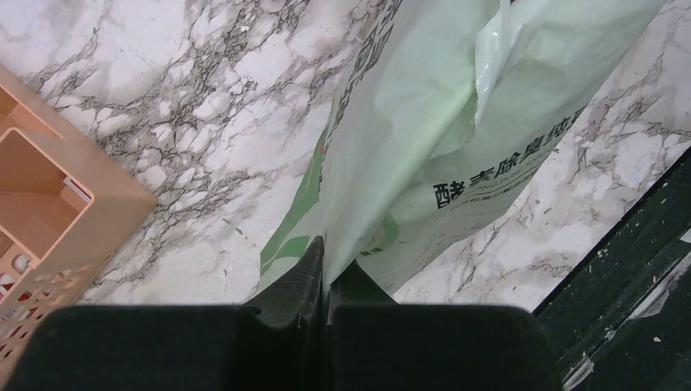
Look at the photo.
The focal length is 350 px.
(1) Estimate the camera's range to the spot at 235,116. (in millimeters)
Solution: 348 millimeters
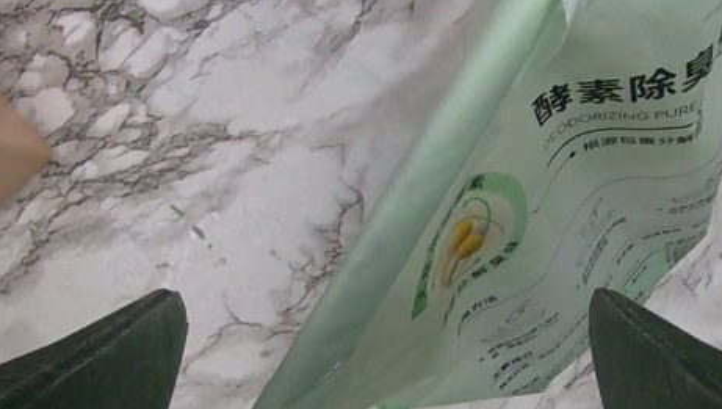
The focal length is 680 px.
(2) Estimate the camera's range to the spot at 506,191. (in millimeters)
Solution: 177 millimeters
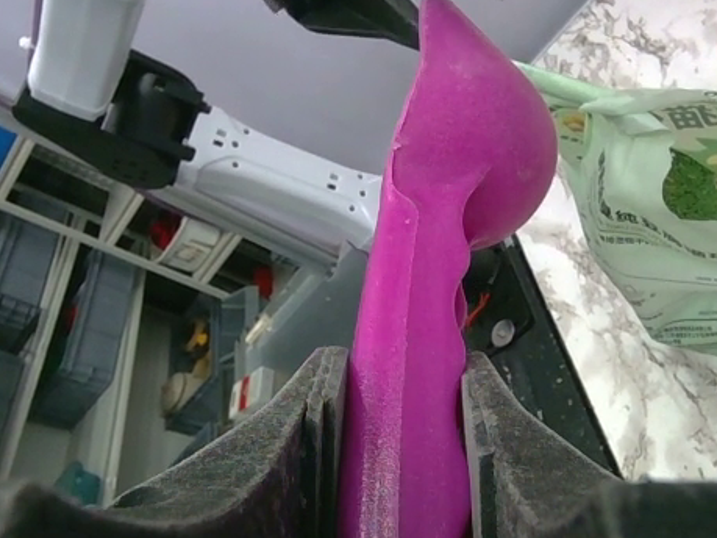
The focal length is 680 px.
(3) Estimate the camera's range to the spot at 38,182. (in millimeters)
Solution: 2707 millimeters
